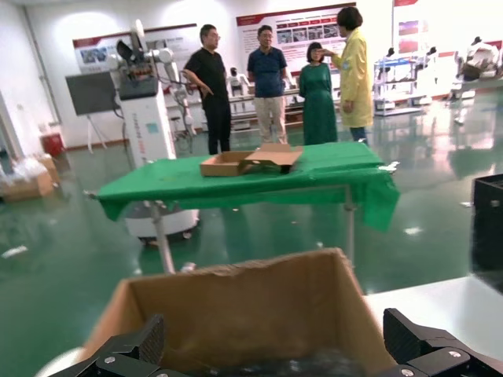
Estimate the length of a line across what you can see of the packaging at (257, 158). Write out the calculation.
Physical size: about 40.3 cm
Edge pixels: (201, 163), (299, 156)
Size in pixels = sqrt((299 - 201)^2 + (163 - 156)^2) = 98 px
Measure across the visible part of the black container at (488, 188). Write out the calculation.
Physical size: about 16.7 cm
Edge pixels: (486, 177), (486, 283)
Size in pixels = 283 - 177 = 106 px
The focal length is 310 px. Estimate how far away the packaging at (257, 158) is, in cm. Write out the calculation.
Distance from the camera = focal length * physical size / size in pixels = 310 * 40.3 / 98 = 127.5 cm
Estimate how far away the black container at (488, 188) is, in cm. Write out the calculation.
Distance from the camera = focal length * physical size / size in pixels = 310 * 16.7 / 106 = 48.8 cm
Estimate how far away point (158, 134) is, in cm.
220.2
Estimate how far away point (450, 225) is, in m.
2.039
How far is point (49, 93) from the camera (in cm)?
539.1
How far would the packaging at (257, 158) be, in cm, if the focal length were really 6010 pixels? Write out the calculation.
Distance from the camera = focal length * physical size / size in pixels = 6010 * 40.3 / 98 = 2471.5 cm
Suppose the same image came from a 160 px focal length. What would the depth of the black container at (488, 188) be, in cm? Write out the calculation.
Distance from the camera = focal length * physical size / size in pixels = 160 * 16.7 / 106 = 25.2 cm
